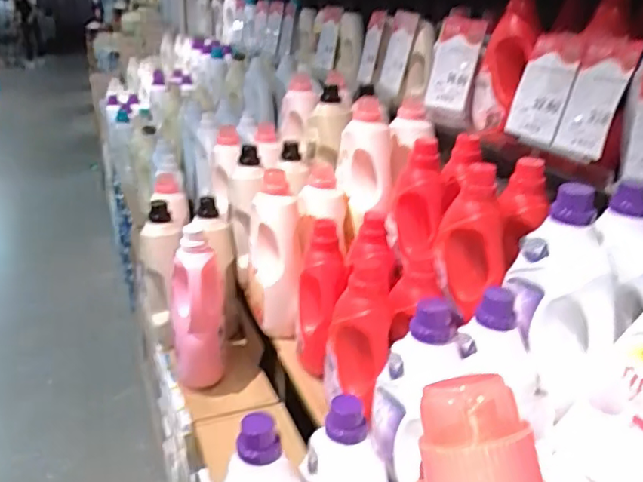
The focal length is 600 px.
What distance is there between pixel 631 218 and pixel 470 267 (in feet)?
0.970

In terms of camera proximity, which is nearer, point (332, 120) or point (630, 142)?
point (630, 142)

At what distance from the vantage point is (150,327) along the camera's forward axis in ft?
5.790

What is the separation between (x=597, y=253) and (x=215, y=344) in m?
0.942

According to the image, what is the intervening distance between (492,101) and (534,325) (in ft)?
2.624

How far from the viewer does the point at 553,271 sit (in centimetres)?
93.3

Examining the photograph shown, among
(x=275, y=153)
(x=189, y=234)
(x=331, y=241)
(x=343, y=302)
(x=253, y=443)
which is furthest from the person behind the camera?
(x=275, y=153)

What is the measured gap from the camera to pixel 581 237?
90.4cm

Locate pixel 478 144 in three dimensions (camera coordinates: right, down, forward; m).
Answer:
(0.381, -0.235, 1.464)

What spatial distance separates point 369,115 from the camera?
62.12 inches

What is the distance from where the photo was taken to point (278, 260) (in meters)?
1.491

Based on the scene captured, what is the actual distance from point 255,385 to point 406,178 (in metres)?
0.682

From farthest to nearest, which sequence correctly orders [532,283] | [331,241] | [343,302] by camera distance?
[331,241]
[343,302]
[532,283]

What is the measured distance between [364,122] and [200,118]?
1.137m

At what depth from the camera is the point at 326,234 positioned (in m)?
1.290

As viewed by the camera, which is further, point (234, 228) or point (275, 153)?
point (275, 153)

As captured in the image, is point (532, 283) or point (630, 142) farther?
point (630, 142)

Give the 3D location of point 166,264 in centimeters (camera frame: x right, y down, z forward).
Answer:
(-42.5, 6.4, 164.0)

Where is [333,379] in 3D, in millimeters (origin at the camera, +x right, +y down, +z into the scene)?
(24, 269, 1161)

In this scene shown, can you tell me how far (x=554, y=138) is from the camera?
52.06 inches

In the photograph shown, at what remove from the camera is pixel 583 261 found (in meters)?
0.896

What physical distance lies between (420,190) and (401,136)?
0.351m

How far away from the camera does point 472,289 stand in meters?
1.163
